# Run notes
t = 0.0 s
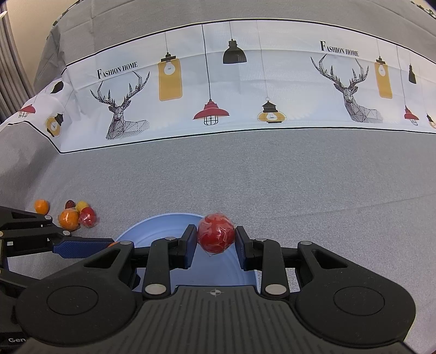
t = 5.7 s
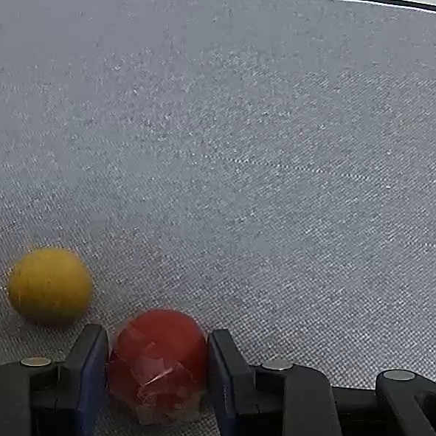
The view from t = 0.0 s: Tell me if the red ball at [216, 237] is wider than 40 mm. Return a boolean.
false
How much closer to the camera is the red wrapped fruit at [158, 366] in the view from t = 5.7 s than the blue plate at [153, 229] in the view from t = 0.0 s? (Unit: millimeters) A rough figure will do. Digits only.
133
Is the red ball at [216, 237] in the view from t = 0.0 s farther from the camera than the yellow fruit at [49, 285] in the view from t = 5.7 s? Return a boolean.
false
